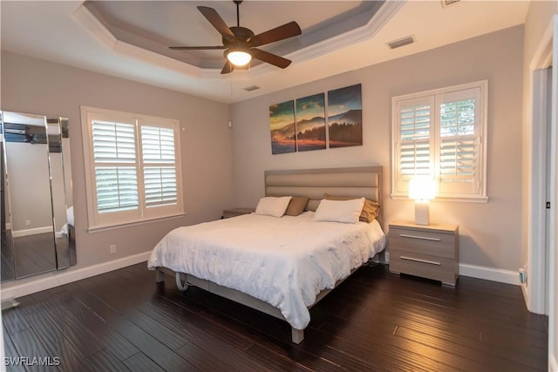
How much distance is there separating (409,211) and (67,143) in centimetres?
451

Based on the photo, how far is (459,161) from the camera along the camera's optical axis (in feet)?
10.7

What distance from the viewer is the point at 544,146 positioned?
7.95ft

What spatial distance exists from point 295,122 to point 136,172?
8.68ft

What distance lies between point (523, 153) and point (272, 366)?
3207 mm

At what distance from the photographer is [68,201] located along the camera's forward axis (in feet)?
11.5

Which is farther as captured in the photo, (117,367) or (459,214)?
(459,214)

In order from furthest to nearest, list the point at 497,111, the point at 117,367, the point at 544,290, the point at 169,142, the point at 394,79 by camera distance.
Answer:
the point at 169,142, the point at 394,79, the point at 497,111, the point at 544,290, the point at 117,367

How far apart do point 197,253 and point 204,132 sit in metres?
2.93

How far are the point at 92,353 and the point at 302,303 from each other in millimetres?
1696

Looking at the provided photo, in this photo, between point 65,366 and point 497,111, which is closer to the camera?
point 65,366

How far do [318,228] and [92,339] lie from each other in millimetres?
2353

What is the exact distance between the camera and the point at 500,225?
3.10 meters

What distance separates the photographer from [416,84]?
11.6ft

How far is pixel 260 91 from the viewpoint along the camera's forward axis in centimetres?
491

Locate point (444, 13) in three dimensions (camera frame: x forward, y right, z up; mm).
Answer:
(2625, 1578, 1649)

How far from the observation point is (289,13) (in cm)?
309

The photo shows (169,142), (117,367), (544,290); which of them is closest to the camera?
(117,367)

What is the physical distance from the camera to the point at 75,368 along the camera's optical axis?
2.01 meters

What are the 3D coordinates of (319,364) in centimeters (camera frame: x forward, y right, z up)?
(197, 29, -128)

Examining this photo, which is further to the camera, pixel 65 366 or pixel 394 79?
pixel 394 79

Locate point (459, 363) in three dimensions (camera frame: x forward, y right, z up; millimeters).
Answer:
(1922, 1259, -1244)

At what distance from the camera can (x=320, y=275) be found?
239 cm
